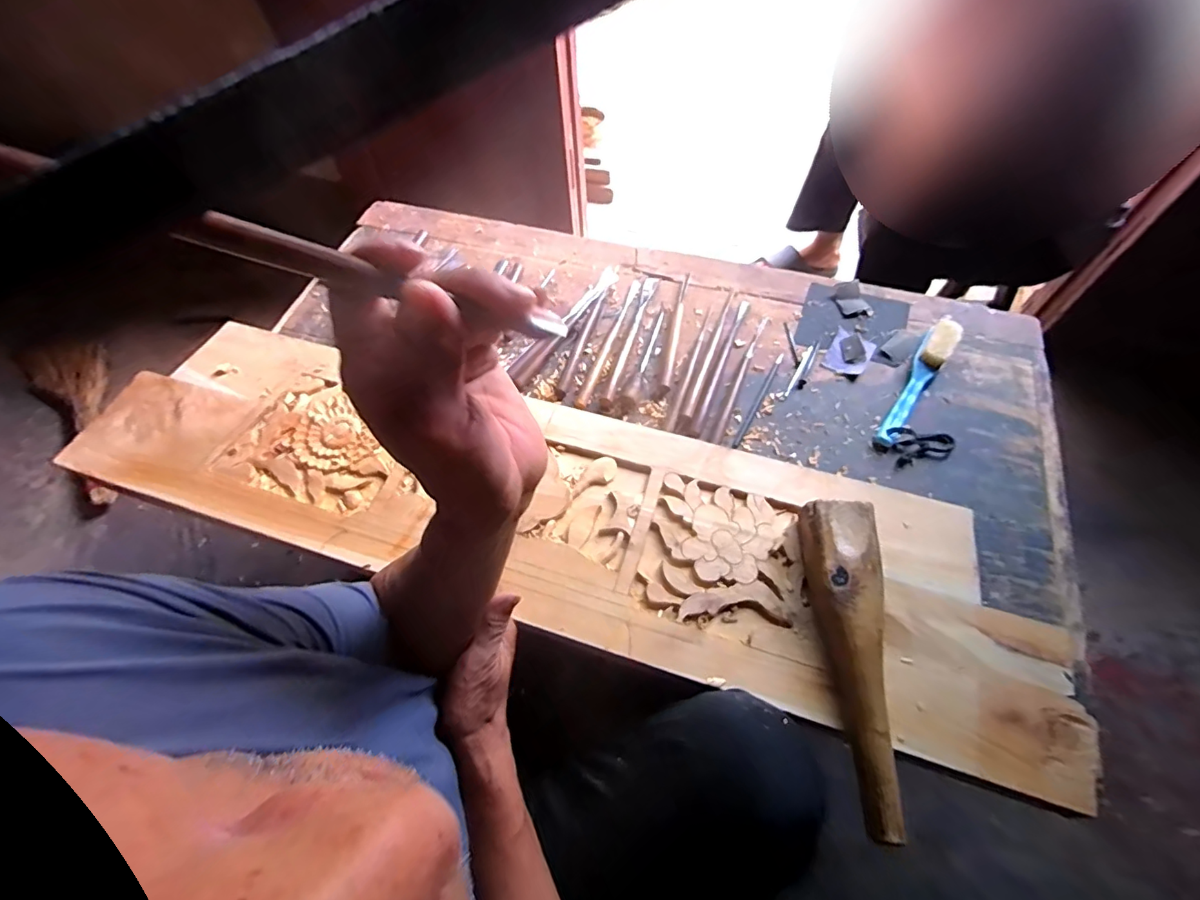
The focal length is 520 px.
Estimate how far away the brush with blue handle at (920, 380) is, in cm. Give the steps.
Opposite edges: (953, 319), (875, 448)
True size: about 20.0 cm
Apparent size = sqrt((953 - 875)^2 + (448 - 319)^2) = 151 px
Distance from the camera = focal length * true size / apparent size = 520 * 20.0 / 151 = 68.9 cm
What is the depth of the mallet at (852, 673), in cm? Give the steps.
Opposite edges: (832, 500), (883, 844)
True size: about 31.3 cm
Apparent size = sqrt((883 - 832)^2 + (844 - 500)^2) = 348 px
Distance from the camera = focal length * true size / apparent size = 520 * 31.3 / 348 = 46.8 cm
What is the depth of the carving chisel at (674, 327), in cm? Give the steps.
Opposite edges: (684, 275), (664, 394)
True size: about 17.8 cm
Apparent size = sqrt((684 - 664)^2 + (394 - 275)^2) = 121 px
Distance from the camera = focal length * true size / apparent size = 520 * 17.8 / 121 = 76.5 cm
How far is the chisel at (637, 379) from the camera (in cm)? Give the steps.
Opposite edges: (662, 308), (622, 415)
True size: about 16.1 cm
Apparent size = sqrt((662 - 622)^2 + (415 - 308)^2) = 114 px
Distance from the camera = focal length * true size / apparent size = 520 * 16.1 / 114 = 73.4 cm
